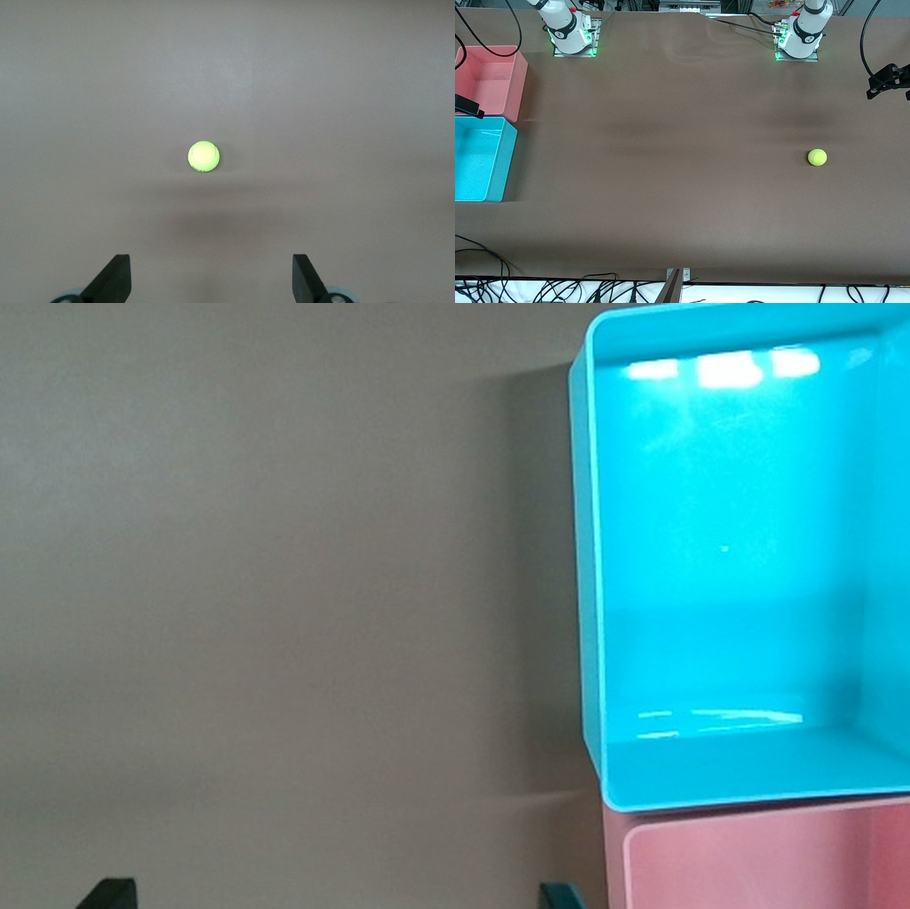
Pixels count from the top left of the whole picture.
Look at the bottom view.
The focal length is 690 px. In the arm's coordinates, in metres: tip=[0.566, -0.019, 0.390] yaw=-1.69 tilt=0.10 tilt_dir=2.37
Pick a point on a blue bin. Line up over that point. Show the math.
Blue bin: at (591, 578)
Spot straight below the gripper: (400, 630)
Gap right in the image: about 0.129 m
Gap up in the image: about 0.048 m
Image right, in the arm's axes = (cos(yaw), sin(yaw)) = (cos(-1.69), sin(-1.69)) = (-0.119, -0.993)
Image up, in the arm's axes = (-sin(yaw), cos(yaw)) = (0.993, -0.119)
Move = gap right * image right + gap up * image up = 0.129 * (-0.119, -0.993) + 0.048 * (0.993, -0.119) = (0.032, -0.134) m
Target = tip + move = (0.566, -0.019) + (0.032, -0.134) = (0.598, -0.153) m
Distance to move = sqrt(0.032^2 + (-0.134)^2) = 0.138 m
Lined up already (within 0.02 m)? 0.138 >= 0.02, so no
